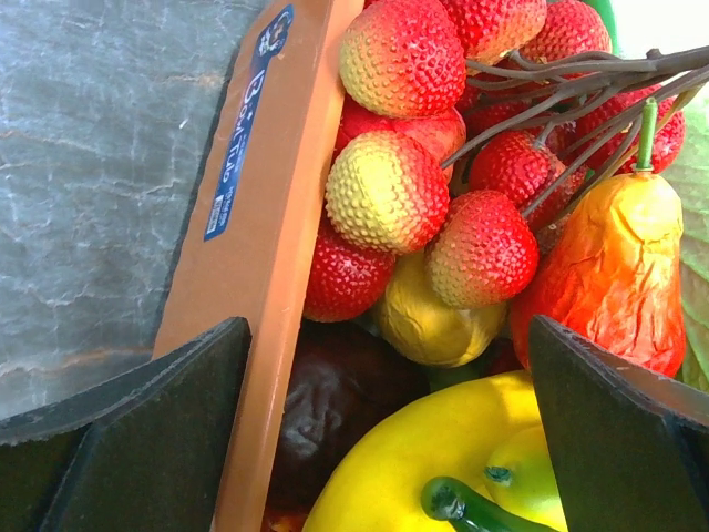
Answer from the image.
Find the depth of the point at (x=326, y=135). Round it. Answer: about 7 in
Along the viewing direction, how far away is the point at (x=339, y=236)? Round it. Answer: about 6 in
what is distance between the banana located at (x=438, y=454) and the point at (x=326, y=135)
Round it. Answer: about 4 in
How far does the point at (x=36, y=196) lie from the point of view of this shot? Round it. Answer: about 10 in
whether the point at (x=300, y=128) is farther from the viewer than the point at (x=10, y=427) Answer: yes
Can you see whether the point at (x=62, y=324) or the banana located at (x=438, y=454) is farther from the camera? Answer: the point at (x=62, y=324)
